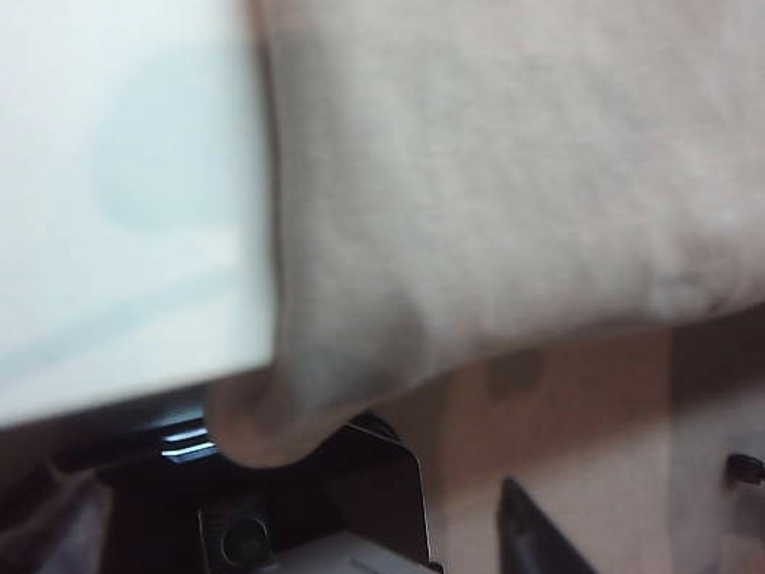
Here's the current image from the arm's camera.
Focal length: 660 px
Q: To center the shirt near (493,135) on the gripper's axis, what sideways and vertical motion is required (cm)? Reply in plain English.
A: You'd go 3.3 cm right and 3.8 cm up.
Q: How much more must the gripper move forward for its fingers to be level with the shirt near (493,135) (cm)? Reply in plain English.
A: I'd say 4.8 cm.
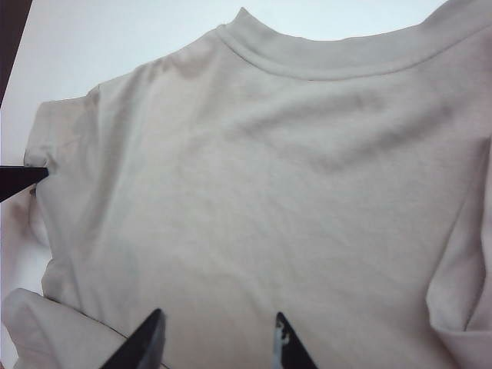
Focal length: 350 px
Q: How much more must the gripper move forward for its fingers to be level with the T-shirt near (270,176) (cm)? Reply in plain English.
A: I'd say 14.5 cm.
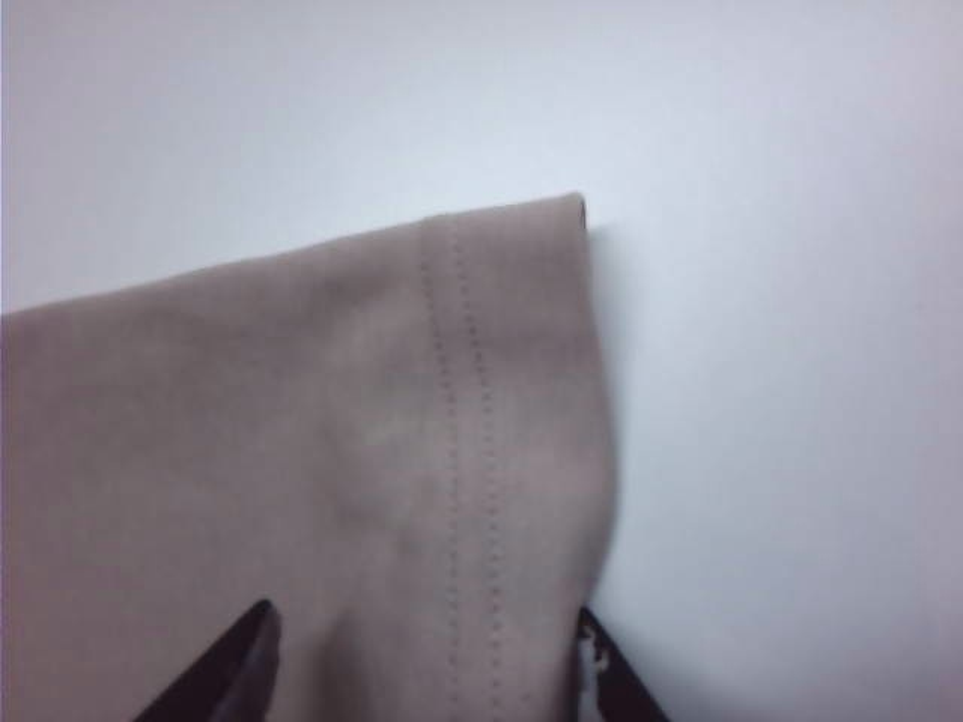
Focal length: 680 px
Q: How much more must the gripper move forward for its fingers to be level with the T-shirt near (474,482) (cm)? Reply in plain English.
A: I'd say 1.6 cm.
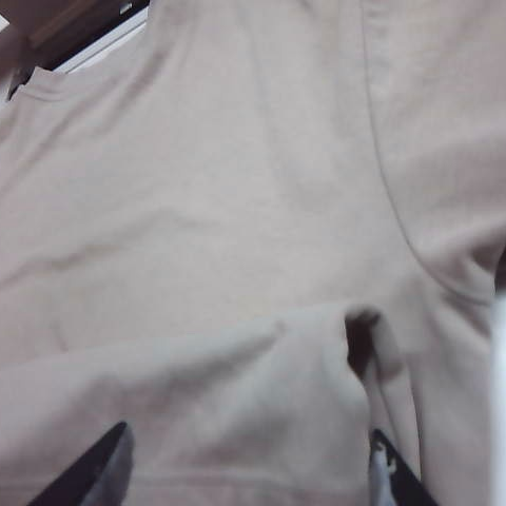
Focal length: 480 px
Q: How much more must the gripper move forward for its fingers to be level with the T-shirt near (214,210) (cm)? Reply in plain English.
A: I'd say 16.9 cm.
